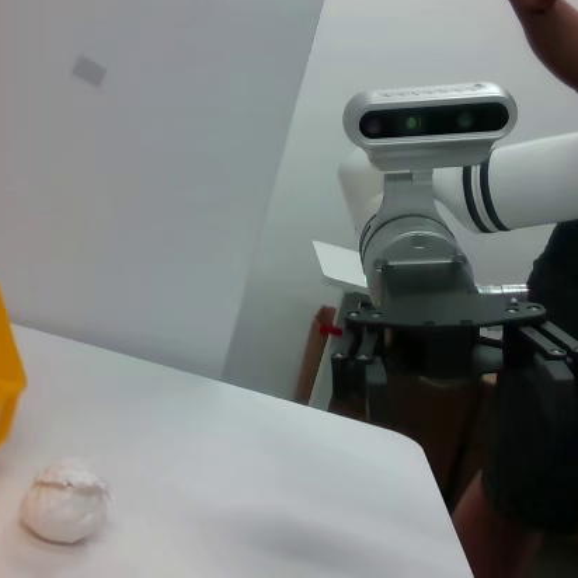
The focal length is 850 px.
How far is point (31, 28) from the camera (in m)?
0.82
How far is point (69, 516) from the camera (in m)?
0.48
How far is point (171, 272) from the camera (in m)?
0.86
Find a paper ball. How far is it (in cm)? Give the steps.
Pixel: (66, 501)
Endpoints: (36, 482), (101, 526)
Size in pixels = √((101 - 36)² + (526 - 482)²) = 78 px
True size ≈ 4.4 cm
Distance from the camera = focal length · true size / size in pixels = 850 · 4.4 / 78 = 47.9 cm
